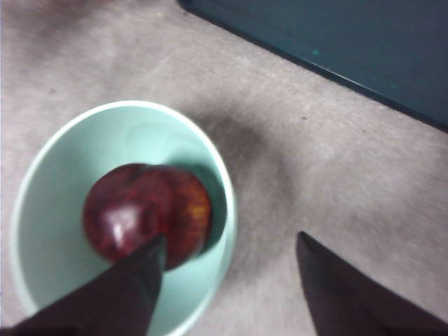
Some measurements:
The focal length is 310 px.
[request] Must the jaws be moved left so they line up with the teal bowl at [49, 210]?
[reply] yes
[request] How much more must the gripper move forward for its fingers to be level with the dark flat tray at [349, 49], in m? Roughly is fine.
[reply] roughly 0.10 m
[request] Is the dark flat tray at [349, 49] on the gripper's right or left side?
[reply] right
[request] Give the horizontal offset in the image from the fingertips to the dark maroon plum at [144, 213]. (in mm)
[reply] left by 39 mm
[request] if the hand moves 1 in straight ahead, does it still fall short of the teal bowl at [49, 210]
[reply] yes
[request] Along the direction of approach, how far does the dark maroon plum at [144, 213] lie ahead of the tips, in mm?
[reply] roughly 21 mm
